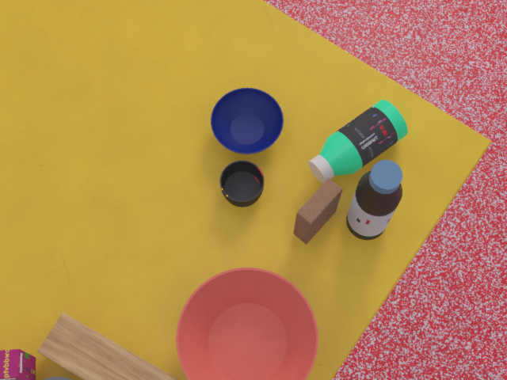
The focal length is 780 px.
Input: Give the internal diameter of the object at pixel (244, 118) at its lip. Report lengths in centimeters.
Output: 8
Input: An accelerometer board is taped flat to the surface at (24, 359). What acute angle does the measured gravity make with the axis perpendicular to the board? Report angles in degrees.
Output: 90
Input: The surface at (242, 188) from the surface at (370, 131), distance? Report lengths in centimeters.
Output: 16
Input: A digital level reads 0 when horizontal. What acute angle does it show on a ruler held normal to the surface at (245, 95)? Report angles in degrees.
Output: 36
